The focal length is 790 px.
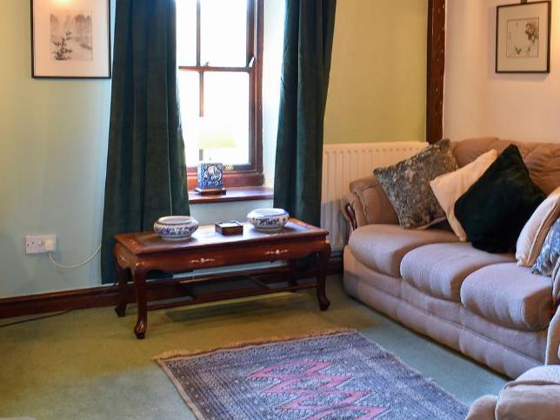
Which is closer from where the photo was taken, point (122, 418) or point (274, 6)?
point (122, 418)

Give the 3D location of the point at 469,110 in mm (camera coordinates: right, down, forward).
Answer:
(1322, -693, 5482)

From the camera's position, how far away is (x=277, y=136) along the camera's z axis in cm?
509

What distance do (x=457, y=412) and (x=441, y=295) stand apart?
0.85 meters

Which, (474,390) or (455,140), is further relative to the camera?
(455,140)

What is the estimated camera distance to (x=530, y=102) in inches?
196

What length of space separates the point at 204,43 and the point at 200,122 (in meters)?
0.59

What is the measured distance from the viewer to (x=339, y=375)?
12.1 ft

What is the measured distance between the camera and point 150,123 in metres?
4.59

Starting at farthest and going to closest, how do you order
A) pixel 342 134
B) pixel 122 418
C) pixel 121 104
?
pixel 342 134
pixel 121 104
pixel 122 418

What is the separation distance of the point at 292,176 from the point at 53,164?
1508mm

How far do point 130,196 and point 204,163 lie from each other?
0.59 m

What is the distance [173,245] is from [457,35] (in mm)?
2653

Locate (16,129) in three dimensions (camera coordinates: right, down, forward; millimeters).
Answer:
(-1494, -460, 4479)

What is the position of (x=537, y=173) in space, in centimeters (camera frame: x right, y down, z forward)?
(145, -21, 442)

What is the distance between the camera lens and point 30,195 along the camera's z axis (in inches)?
180

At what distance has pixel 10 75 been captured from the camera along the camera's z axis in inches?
174

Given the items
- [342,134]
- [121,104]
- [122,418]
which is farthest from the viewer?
[342,134]

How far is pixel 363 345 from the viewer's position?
161 inches

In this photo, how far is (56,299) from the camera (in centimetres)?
466

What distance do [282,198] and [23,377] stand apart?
207 centimetres

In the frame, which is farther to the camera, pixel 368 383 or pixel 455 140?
pixel 455 140

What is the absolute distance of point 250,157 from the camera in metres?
5.39
